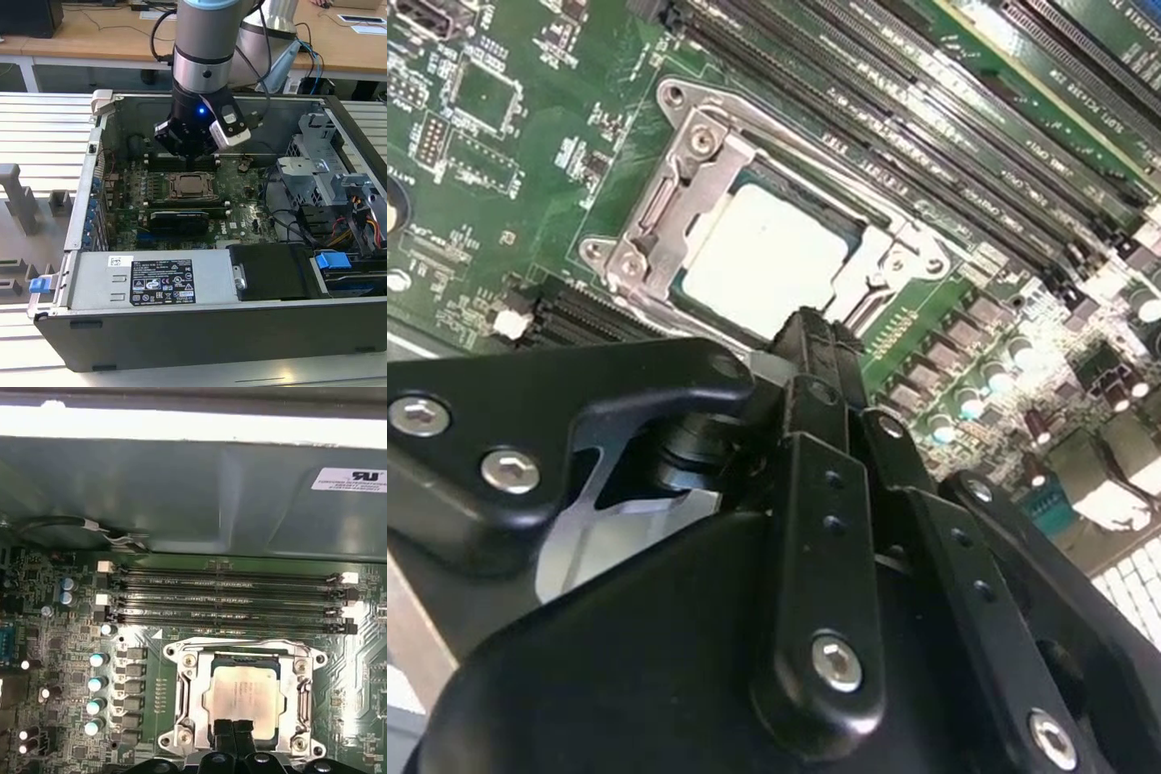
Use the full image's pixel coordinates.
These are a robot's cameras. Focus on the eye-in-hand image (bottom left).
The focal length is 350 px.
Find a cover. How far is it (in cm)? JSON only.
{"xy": [240, 651], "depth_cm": 21.7}
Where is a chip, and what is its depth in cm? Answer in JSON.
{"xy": [240, 694], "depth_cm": 21.0}
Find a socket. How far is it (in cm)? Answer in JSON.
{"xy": [305, 698], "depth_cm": 21.1}
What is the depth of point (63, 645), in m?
0.223
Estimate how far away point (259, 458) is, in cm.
10.7
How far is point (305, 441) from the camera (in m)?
0.077
